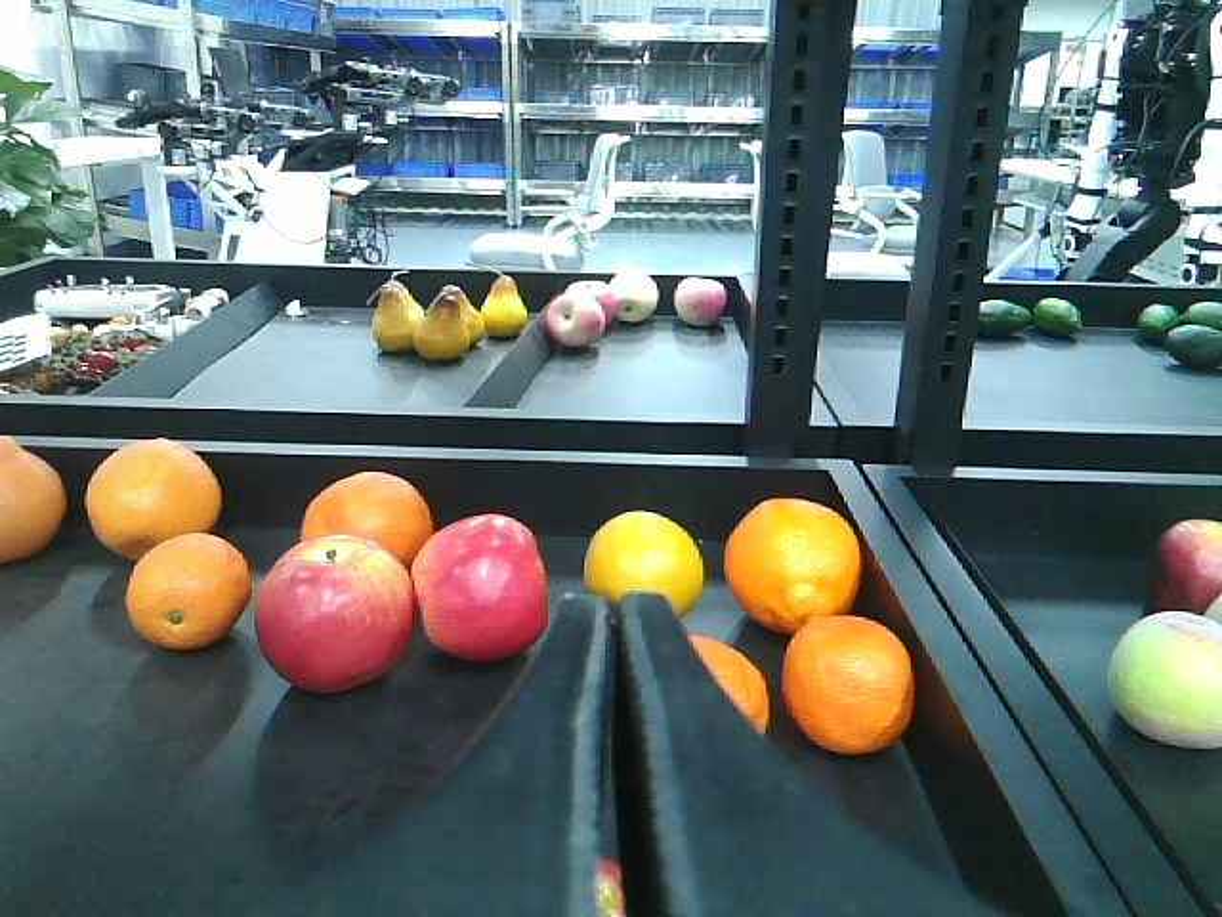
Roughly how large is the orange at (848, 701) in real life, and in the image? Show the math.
Physical span ≈ 7.6 cm
Edge pixels: (848, 616), (848, 753)
Apparent span = 753 - 616 = 137 px
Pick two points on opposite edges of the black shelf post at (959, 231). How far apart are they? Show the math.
Physical span ≈ 5.3 cm
Edge pixels: (919, 226), (987, 235)
Apparent span = √((987 - 919)² + (235 - 226)²) = 69 px
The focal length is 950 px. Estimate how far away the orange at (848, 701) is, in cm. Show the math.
Distance = focal length × physical span / apparent span = 950 × 7.6 / 137 = 52.7 cm
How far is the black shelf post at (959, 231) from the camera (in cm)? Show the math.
Distance = focal length × physical span / apparent span = 950 × 5.3 / 69 = 73.0 cm
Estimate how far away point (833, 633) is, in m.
0.550
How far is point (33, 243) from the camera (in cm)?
230.2
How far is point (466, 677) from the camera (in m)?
0.616
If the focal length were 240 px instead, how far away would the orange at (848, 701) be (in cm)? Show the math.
Distance = focal length × physical span / apparent span = 240 × 7.6 / 137 = 13.3 cm
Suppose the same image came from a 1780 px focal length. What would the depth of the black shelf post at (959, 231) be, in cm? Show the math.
Distance = focal length × physical span / apparent span = 1780 × 5.3 / 69 = 136.7 cm
